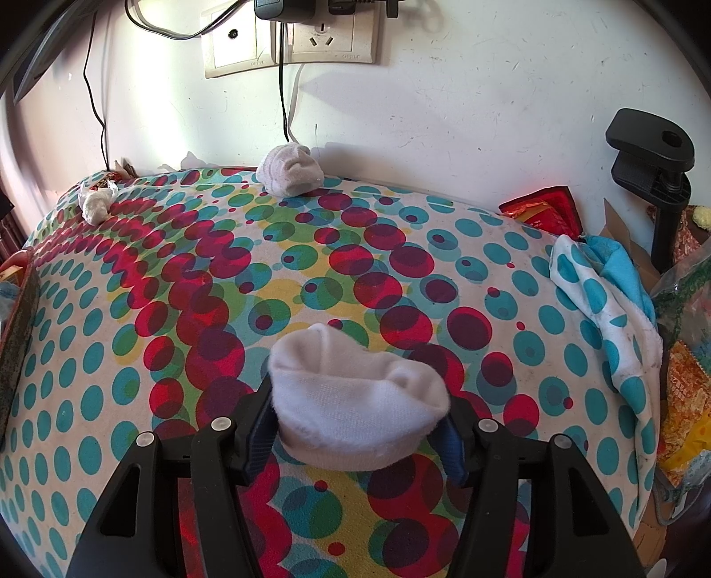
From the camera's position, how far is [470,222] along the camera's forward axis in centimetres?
21.2

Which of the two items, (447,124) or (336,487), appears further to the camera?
(447,124)

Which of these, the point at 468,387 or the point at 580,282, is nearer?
the point at 468,387

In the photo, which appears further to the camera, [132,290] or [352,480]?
[132,290]

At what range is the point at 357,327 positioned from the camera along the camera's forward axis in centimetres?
14.6

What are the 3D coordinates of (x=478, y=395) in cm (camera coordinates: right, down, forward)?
(6.2, 4.6, 12.0)

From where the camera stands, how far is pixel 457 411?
82 millimetres

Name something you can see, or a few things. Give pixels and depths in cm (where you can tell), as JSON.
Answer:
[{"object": "crumpled plastic wad", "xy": [96, 202]}, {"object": "red packet", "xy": [545, 214], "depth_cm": 19.8}, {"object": "dotted tablecloth", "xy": [311, 276], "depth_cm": 16.8}, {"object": "rolled white sock", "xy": [356, 405], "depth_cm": 7.4}, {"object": "grey-white balled sock", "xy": [291, 176], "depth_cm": 19.8}, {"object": "black clamp", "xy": [653, 165]}]

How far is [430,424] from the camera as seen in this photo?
0.243ft

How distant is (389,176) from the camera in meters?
0.243

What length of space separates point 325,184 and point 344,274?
0.122m

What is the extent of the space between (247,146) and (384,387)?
29.8 cm

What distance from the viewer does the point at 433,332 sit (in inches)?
5.66

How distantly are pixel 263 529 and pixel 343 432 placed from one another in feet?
0.231

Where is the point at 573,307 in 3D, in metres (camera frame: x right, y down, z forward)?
(0.165, 0.003, 0.157)

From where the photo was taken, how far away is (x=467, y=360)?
13.3 cm

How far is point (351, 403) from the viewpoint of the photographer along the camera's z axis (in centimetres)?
7.5

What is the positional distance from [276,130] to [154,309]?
0.682 feet
